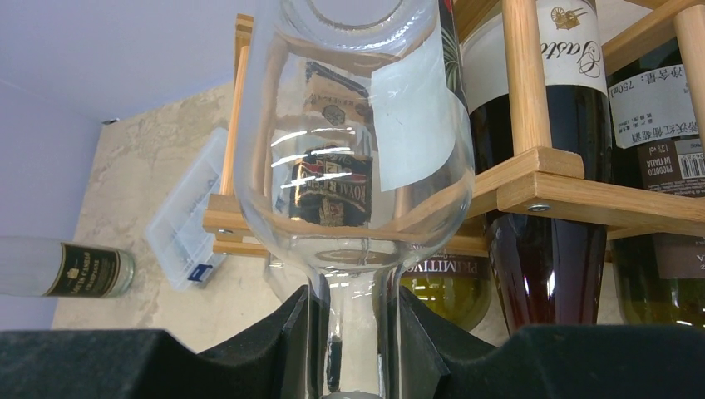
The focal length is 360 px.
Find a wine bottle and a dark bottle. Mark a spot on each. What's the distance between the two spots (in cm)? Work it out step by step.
Wine bottle: at (50, 268), depth ≈ 49.3 cm
Dark bottle: at (657, 160), depth ≈ 20.4 cm
Difference across the image ≈ 60.9 cm
Depth difference = 49.3 - 20.4 = 28.9 cm
Total distance = √(difference across the image² + depth difference²) = √(60.9² + 28.9²) = 67.4 cm
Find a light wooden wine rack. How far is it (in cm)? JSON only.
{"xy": [537, 186], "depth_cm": 11.5}
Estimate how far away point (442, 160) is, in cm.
11.8
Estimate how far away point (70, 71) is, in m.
0.63
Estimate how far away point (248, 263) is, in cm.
48.3
